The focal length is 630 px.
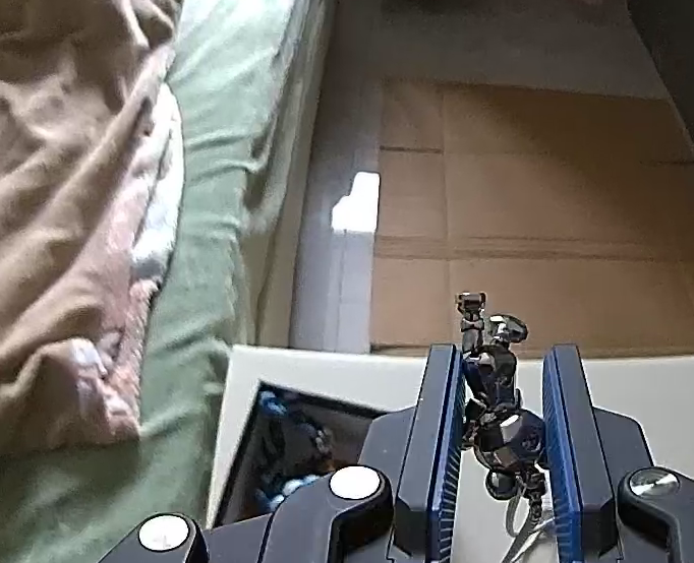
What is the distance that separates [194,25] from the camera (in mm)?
692

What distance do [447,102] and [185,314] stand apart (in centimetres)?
97.7

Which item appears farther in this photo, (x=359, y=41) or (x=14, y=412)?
(x=359, y=41)

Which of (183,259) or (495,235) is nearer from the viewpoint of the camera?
(183,259)

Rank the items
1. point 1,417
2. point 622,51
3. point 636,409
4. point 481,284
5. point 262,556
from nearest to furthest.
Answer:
point 262,556, point 1,417, point 636,409, point 481,284, point 622,51

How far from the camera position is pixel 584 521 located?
0.07m

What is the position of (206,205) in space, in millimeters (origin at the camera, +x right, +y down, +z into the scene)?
(-123, -62, 532)

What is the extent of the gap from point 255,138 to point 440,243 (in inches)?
20.70

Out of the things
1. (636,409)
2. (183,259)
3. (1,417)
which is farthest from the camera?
(183,259)

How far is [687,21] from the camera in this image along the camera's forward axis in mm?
1180

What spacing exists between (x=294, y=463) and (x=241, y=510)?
0.137 feet

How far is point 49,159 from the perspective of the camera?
18.24 inches

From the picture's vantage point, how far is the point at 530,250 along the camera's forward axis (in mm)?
1038

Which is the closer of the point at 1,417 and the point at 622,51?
the point at 1,417

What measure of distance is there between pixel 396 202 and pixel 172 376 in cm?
74.9

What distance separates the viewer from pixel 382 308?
3.221 feet

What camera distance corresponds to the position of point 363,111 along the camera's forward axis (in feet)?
4.17

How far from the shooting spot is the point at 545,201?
1.10m

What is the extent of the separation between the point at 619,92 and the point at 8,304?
1335 millimetres

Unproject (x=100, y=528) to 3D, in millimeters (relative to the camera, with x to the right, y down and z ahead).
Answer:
(-163, 157, 357)

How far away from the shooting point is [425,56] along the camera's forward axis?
1387mm

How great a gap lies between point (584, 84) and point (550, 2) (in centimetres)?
39.5

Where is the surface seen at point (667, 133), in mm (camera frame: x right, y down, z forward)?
(693, -319, 1213)
